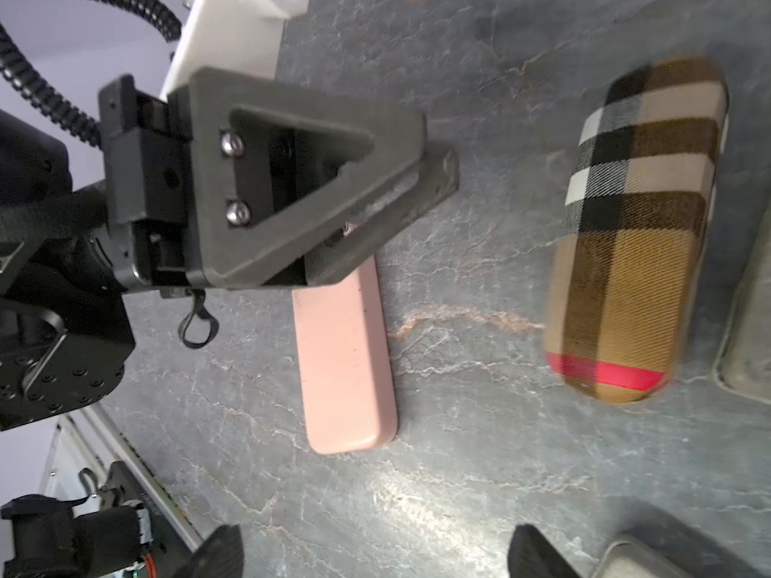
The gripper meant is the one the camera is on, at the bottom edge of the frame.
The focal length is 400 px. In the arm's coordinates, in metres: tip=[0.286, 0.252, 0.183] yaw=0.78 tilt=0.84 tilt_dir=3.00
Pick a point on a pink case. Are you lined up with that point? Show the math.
Pink case: at (338, 313)
Where the gripper would land if it went straight down: (534, 462)
Offset right in the image ≈ -0.126 m
Offset up in the image ≈ 0.093 m
Image right, in the arm's axes = (cos(yaw), sin(yaw)) = (cos(0.78), sin(0.78)) = (0.711, 0.703)
Image up, in the arm's axes = (-sin(yaw), cos(yaw)) = (-0.703, 0.711)
Move = offset right × image right + offset up × image up = -0.126 × (0.711, 0.703) + 0.093 × (-0.703, 0.711) = (-0.155, -0.022) m
New position = tip + move = (0.286, 0.252) + (-0.155, -0.022) = (0.131, 0.230) m
Distance to move = √((-0.155)² + (-0.022)²) = 0.157 m
Lined up (within 0.02 m)? 0.157 ≥ 0.02, so no
